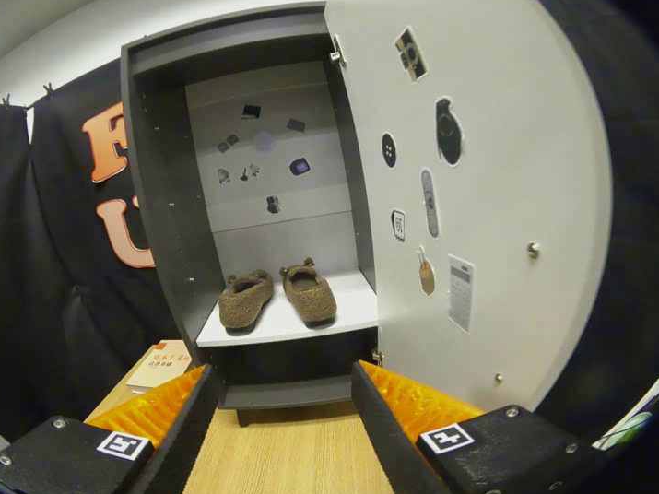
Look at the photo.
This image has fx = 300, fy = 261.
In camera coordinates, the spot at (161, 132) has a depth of 45.6 centimeters.
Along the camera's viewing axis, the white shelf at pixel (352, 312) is 52.3 centimeters out.
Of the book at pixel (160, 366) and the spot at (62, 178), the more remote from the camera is the spot at (62, 178).
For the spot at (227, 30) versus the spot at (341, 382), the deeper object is the spot at (341, 382).
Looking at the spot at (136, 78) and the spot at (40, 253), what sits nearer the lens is the spot at (136, 78).
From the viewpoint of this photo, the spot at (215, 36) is 35.2 centimeters away.
